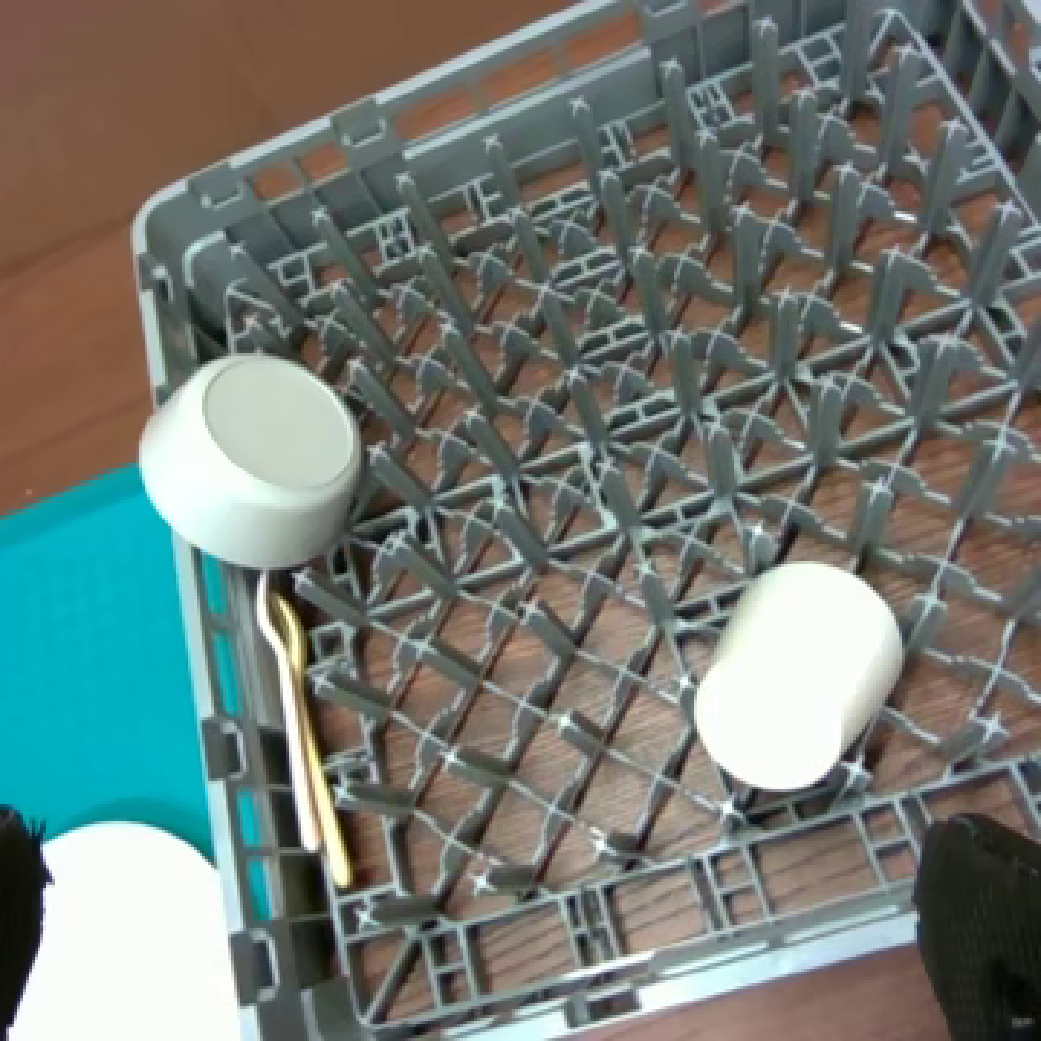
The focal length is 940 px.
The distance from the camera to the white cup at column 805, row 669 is 13.8 inches.
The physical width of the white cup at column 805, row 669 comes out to 2.5 inches.
